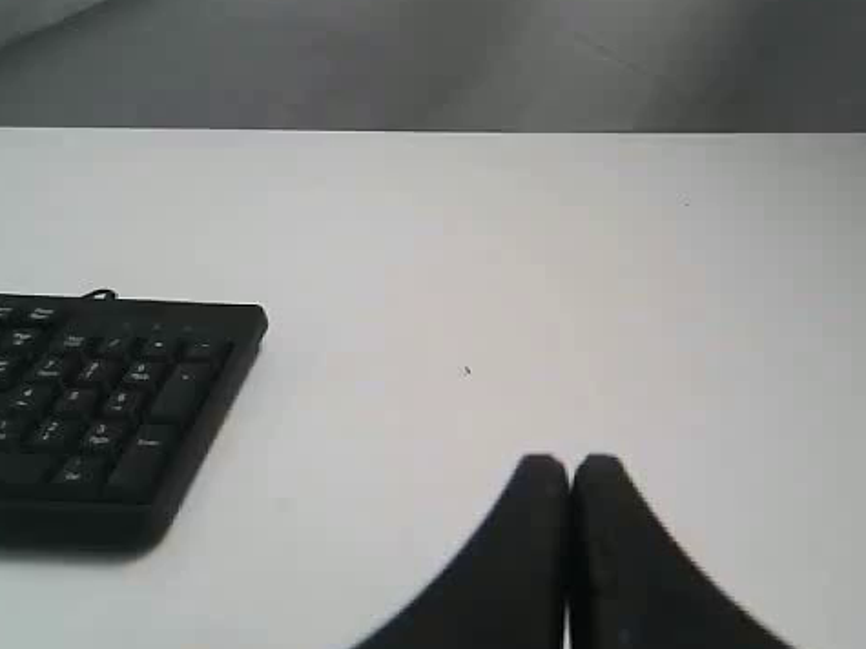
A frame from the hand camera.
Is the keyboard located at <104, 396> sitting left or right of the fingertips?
left

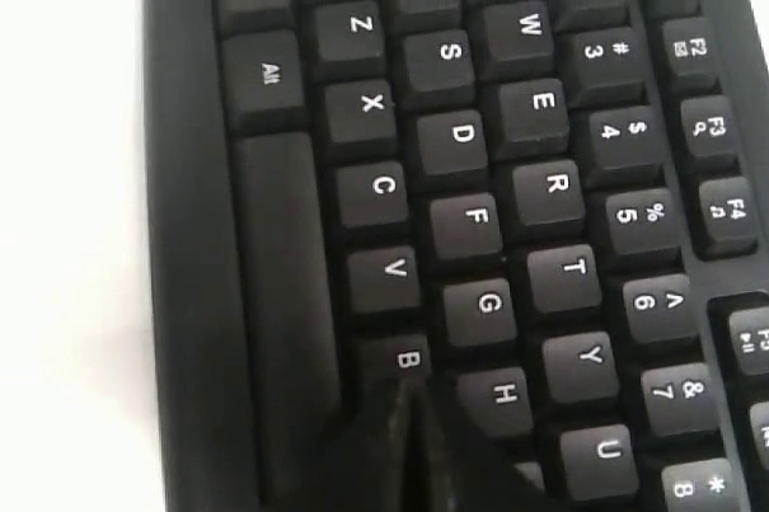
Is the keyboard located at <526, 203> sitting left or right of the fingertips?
right

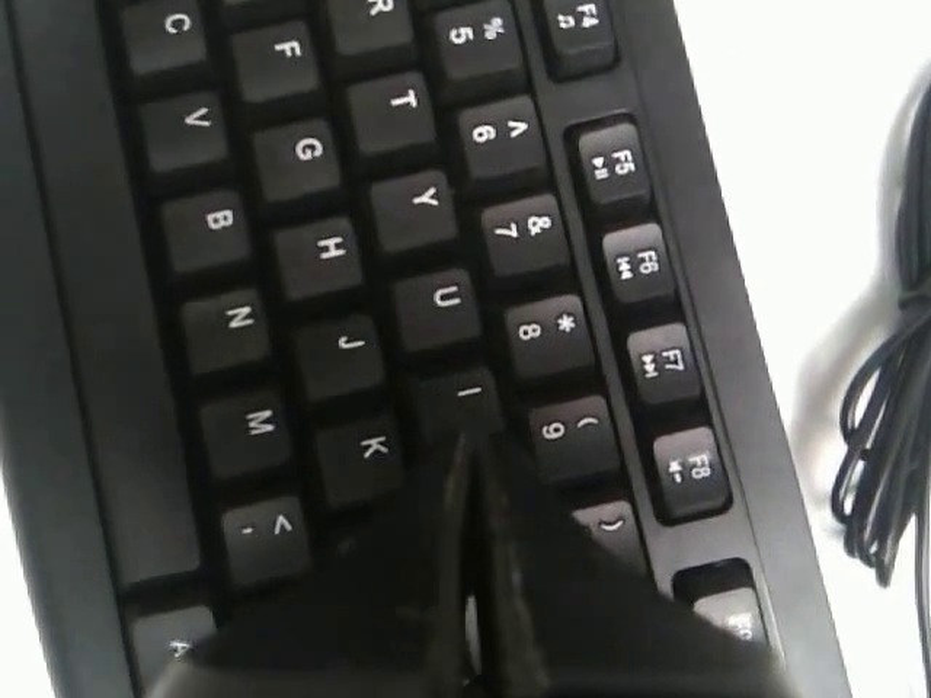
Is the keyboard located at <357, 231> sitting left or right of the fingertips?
left

